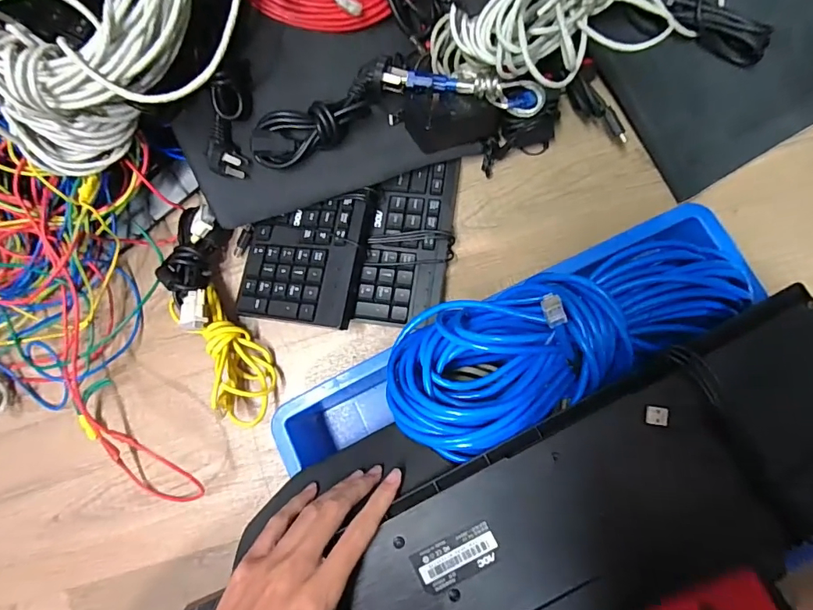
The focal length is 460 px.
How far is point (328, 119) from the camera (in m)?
0.43
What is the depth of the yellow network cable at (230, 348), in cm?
48.2
